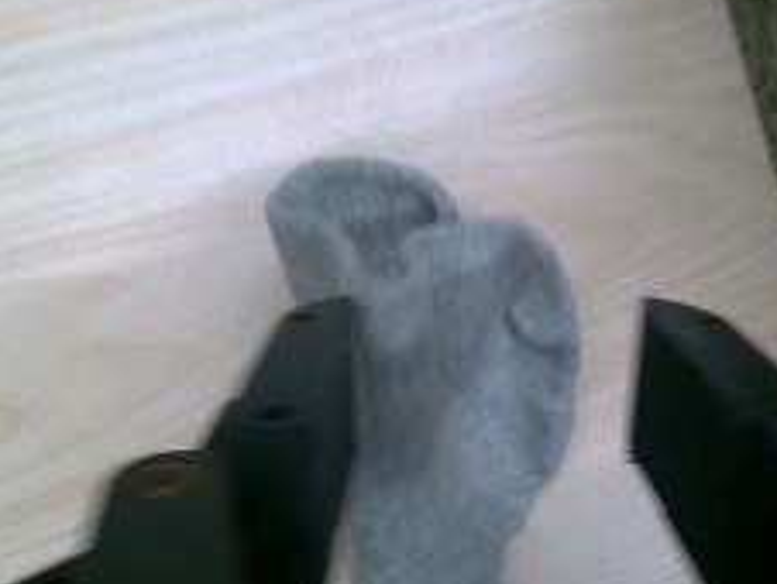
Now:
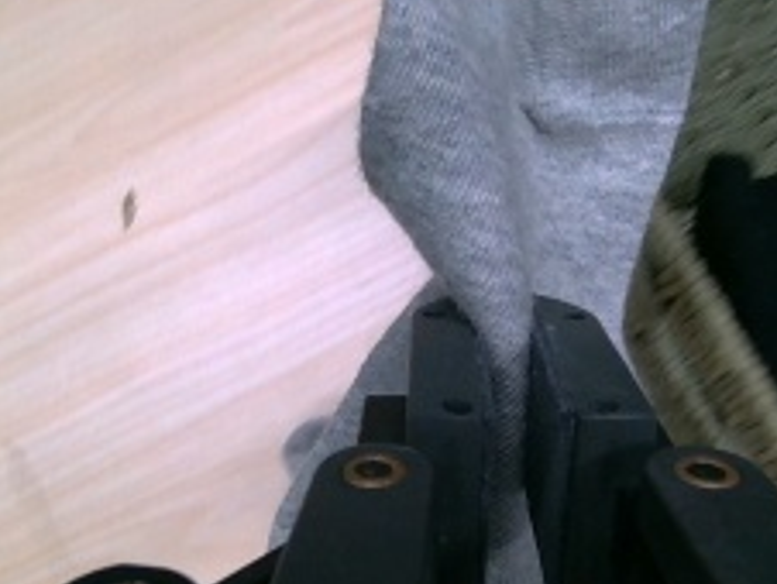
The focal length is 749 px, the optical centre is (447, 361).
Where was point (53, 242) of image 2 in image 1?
out of view
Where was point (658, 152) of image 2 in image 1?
moved
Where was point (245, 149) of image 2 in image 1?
out of view
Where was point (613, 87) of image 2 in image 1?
moved
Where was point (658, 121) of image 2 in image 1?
moved
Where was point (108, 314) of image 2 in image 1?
out of view
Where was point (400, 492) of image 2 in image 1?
on the gripper
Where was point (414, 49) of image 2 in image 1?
moved
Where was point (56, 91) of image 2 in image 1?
out of view
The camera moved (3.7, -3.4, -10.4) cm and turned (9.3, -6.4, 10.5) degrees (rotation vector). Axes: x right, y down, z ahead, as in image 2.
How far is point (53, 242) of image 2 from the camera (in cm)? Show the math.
Match in image 1: out of view, so can't triangulate
Estimated depth ≈ 30.0 cm
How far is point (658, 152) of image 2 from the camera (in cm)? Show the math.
Match in image 1: it moved, so can't triangulate
Estimated depth ≈ 14.0 cm
